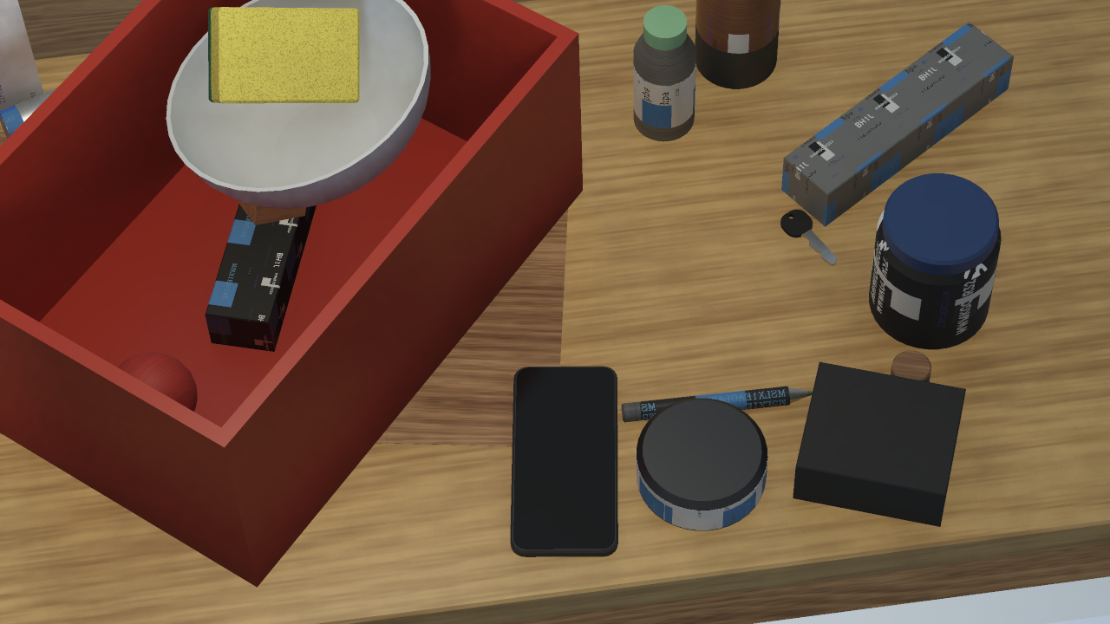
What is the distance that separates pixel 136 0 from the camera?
3263 millimetres

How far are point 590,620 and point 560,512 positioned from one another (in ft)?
3.334

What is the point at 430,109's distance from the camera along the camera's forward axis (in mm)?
1956

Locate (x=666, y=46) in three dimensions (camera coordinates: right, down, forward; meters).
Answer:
(0.077, -0.183, 1.882)

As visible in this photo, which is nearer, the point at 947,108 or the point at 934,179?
the point at 934,179

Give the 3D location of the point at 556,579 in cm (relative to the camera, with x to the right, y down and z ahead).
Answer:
(0.1, 17.2, 175.7)

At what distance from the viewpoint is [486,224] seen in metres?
1.811

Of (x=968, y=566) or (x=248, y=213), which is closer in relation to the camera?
(x=248, y=213)

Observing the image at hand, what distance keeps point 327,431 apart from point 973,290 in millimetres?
432

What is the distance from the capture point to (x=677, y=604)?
2.782 metres

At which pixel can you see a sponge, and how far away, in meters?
[284, 55], 1.808 meters

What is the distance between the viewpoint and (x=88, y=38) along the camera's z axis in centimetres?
323.1

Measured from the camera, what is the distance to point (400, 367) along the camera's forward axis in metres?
1.796

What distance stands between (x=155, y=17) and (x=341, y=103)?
13.7cm

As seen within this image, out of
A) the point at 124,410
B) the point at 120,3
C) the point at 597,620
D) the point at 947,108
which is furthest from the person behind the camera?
the point at 120,3

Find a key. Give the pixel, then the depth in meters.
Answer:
(805, 230), 1.906 meters

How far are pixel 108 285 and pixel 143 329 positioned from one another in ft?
0.152

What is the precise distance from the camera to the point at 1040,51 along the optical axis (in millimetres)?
1997

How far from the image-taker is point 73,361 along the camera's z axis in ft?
5.447
